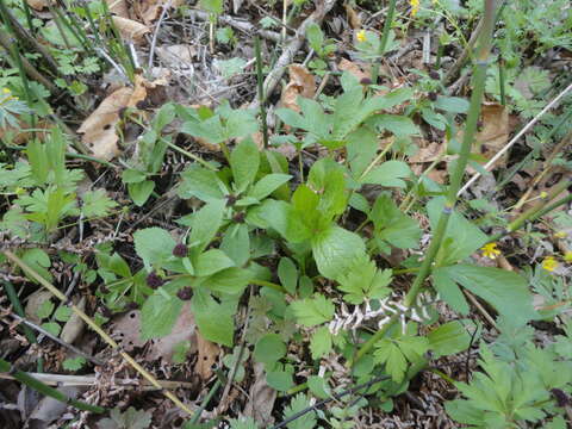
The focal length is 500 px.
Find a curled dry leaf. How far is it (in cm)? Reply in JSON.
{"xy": [110, 118], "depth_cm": 54.8}
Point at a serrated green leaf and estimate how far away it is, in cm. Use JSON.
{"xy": [314, 310], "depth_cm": 35.7}
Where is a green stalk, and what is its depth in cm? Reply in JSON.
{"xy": [261, 91], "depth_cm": 44.8}
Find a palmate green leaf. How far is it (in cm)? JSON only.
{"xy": [495, 288], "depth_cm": 32.6}
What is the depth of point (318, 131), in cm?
41.7
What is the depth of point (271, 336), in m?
0.39
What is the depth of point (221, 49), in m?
0.65
